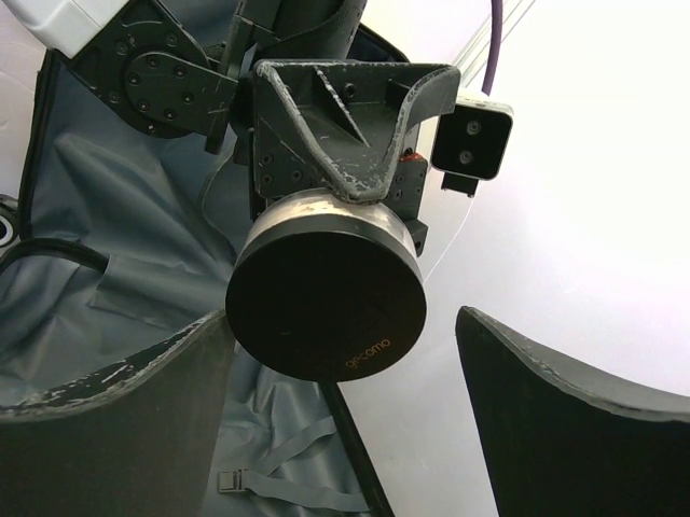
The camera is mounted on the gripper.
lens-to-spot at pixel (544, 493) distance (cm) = 8.2
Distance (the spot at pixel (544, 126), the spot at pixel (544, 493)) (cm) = 52.7
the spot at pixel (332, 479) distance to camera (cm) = 49.3
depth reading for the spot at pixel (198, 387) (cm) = 11.2
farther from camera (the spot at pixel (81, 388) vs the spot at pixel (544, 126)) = spot at pixel (544, 126)
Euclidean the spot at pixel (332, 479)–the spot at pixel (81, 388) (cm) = 47.6
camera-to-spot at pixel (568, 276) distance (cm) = 43.2
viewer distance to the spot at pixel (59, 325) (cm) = 48.1
